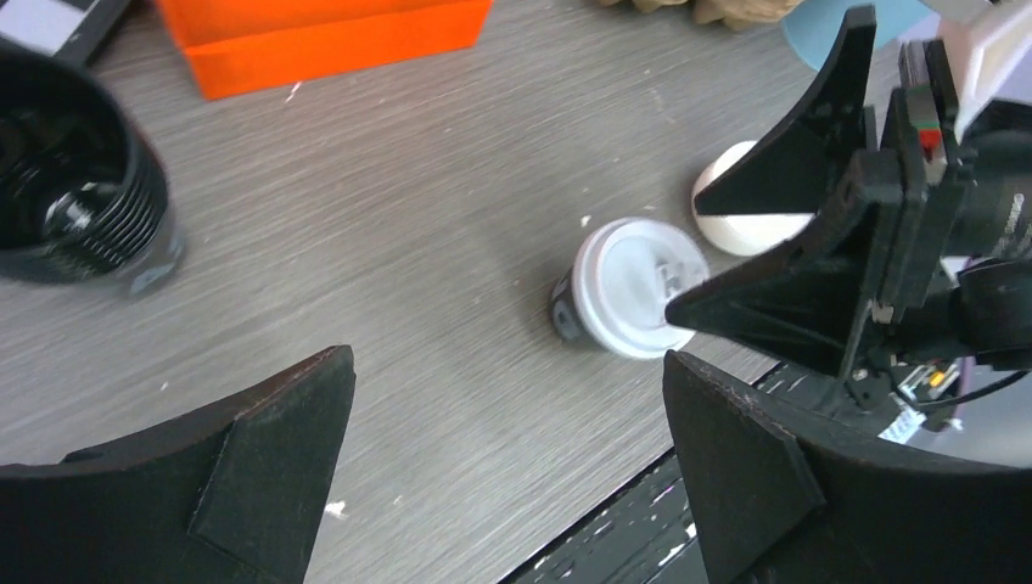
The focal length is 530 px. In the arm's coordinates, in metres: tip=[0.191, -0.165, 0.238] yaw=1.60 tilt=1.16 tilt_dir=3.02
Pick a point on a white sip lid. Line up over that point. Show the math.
White sip lid: pixel (639, 264)
Spot straight below the gripper: (405, 405)
Error right in the picture ~ 0.123 m
Error up in the picture ~ 0.079 m
Picture right, in the arm's axes = (cos(yaw), sin(yaw)) = (cos(1.60), sin(1.60)) = (-0.029, 1.000)
Picture up, in the arm's axes = (-sin(yaw), cos(yaw)) = (-1.000, -0.029)
Move = error right * picture right + error up * picture up = 0.123 * (-0.029, 1.000) + 0.079 * (-1.000, -0.029) = (-0.083, 0.121) m
Target = tip + move = (0.191, -0.165) + (-0.083, 0.121) = (0.108, -0.044) m
Distance to move = sqrt((-0.083)**2 + 0.121**2) = 0.147 m
Lined up before moving (within 0.02 m)? 0.147 >= 0.02, so no
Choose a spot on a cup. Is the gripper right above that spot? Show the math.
Cup: pixel (91, 234)
Spot straight below the gripper: (405, 405)
Error right in the picture ~ -0.142 m
Error up in the picture ~ 0.055 m
Picture right, in the arm's axes = (cos(yaw), sin(yaw)) = (cos(1.60), sin(1.60)) = (-0.029, 1.000)
Picture up, in the arm's axes = (-sin(yaw), cos(yaw)) = (-1.000, -0.029)
Move = error right * picture right + error up * picture up = -0.142 * (-0.029, 1.000) + 0.055 * (-1.000, -0.029) = (-0.051, -0.144) m
Target = tip + move = (0.191, -0.165) + (-0.051, -0.144) = (0.140, -0.309) m
Distance to move = sqrt((-0.051)**2 + (-0.144)**2) = 0.153 m
Lined up (within 0.02 m)? 0.153 >= 0.02, so no
